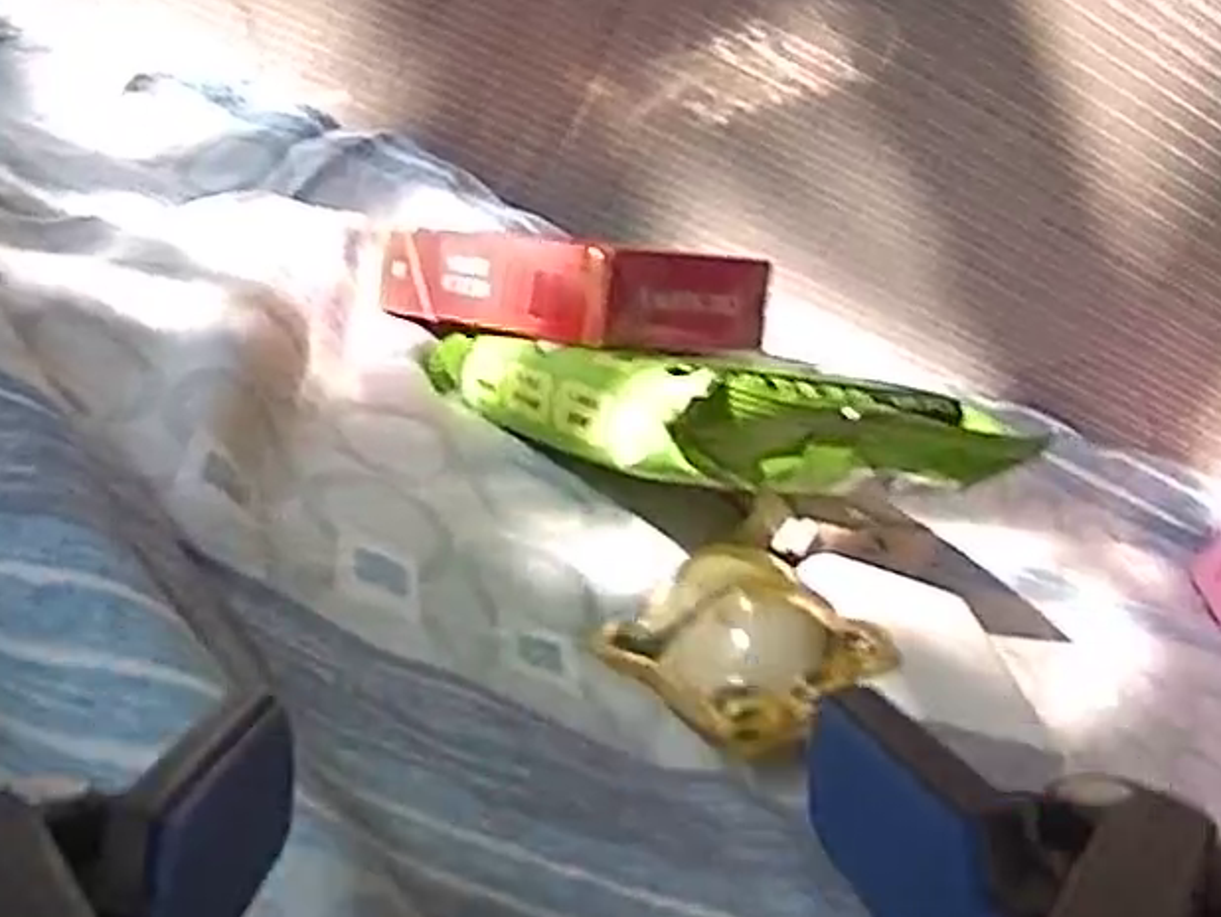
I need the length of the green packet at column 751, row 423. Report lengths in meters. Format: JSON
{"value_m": 0.140}
